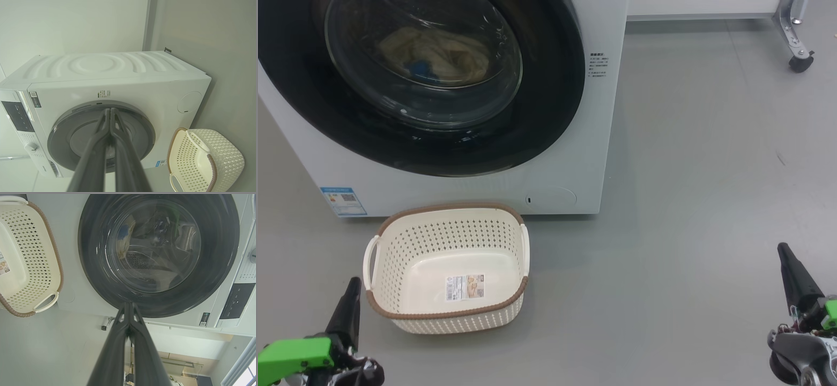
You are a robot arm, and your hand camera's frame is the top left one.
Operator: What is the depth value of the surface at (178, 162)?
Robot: 23.1 in
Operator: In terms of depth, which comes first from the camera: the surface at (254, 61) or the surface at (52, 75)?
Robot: The surface at (254, 61)
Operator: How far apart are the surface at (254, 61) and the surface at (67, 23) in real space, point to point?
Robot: 36.6 in
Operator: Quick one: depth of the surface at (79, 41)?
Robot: 34.7 in
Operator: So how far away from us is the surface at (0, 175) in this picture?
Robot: 43.7 in
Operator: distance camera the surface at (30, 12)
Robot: 28.4 in
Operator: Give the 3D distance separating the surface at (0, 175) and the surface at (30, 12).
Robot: 59.1 in
